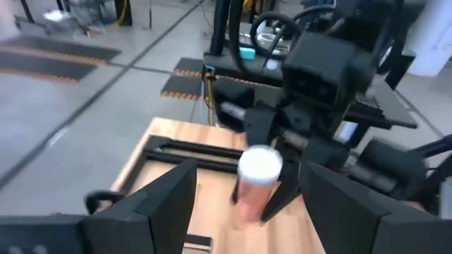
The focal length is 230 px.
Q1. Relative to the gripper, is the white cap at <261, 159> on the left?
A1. no

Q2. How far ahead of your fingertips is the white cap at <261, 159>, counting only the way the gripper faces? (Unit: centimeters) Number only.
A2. 3.1

